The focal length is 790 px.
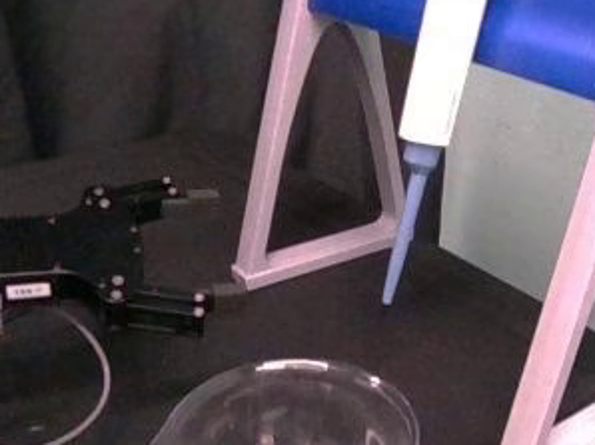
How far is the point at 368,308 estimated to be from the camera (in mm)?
588

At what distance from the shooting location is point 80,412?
1.578 feet

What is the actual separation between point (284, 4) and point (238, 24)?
348mm

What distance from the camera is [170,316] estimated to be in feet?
1.385

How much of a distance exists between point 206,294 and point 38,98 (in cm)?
49.9

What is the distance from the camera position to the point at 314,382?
323mm

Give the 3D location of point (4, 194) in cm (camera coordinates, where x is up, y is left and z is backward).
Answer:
(2.5, 27.5, -78.2)

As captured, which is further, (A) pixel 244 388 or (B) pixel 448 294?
(B) pixel 448 294

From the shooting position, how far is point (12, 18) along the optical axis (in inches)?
31.60

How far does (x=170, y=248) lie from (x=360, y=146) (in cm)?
41.8

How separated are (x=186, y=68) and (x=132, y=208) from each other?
46.4 cm

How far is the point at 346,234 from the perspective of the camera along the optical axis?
0.673 m

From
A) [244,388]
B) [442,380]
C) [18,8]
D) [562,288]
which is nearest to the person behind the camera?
[244,388]

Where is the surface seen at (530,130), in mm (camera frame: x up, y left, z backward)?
(111, -280, -936)

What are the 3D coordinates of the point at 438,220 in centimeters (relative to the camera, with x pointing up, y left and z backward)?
(0.2, -18.4, -101.9)

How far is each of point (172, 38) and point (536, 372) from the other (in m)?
0.618

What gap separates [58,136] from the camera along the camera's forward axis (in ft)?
2.872

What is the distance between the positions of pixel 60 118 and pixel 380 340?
48.2 cm

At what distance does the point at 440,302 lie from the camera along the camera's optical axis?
1.953 feet

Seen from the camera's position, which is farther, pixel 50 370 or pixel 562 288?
pixel 50 370

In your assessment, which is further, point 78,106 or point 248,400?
point 78,106

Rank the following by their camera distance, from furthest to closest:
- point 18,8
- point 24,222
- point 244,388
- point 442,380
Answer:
point 18,8
point 442,380
point 24,222
point 244,388

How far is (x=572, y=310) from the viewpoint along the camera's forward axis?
370 millimetres
